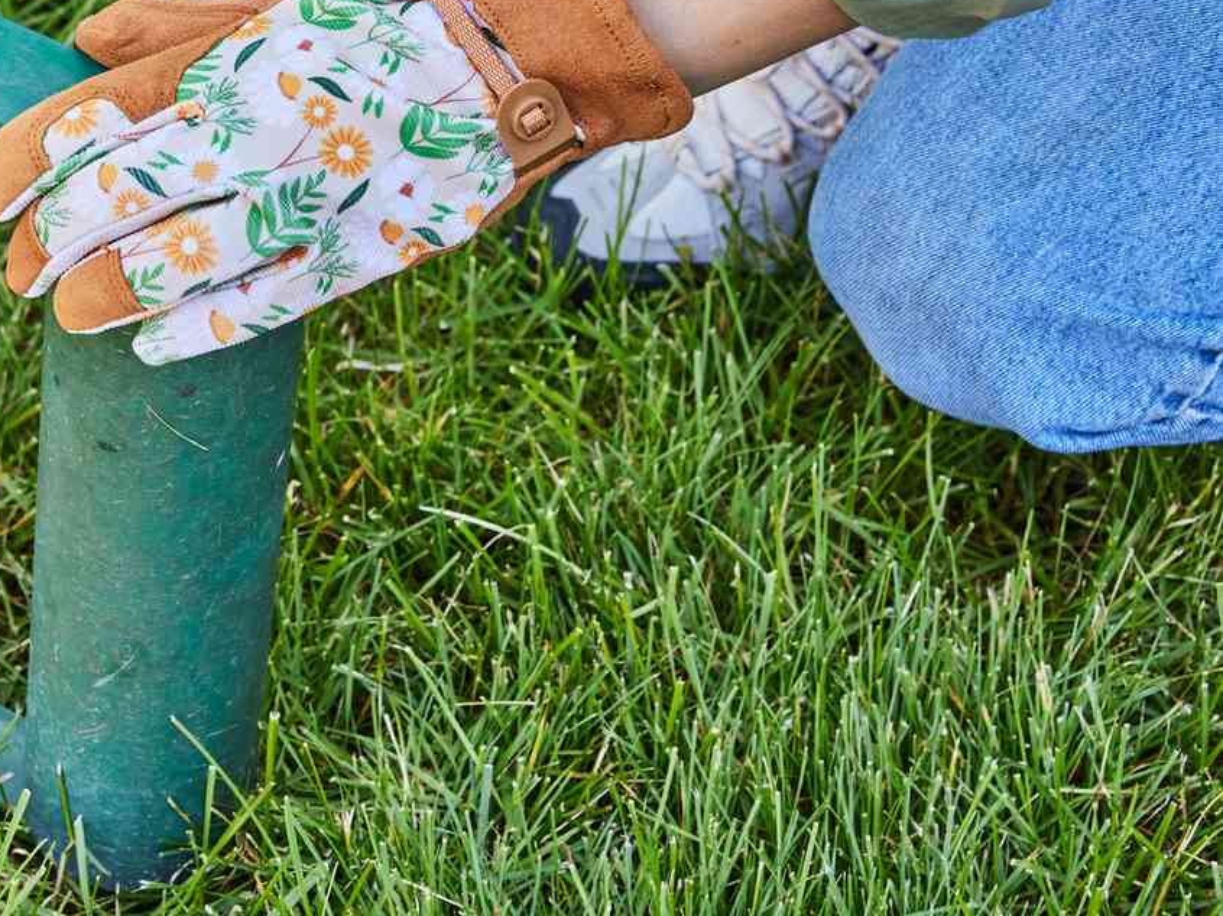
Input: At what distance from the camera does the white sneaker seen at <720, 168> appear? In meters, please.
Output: about 1.481 m
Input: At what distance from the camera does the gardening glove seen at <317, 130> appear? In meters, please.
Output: about 1.055 m
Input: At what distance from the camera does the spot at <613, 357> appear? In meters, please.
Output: about 1.431 m
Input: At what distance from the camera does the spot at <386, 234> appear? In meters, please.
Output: about 1.079 m
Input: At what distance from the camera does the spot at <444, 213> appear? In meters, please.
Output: about 1.081 m
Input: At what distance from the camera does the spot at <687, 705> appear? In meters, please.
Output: about 1.287 m
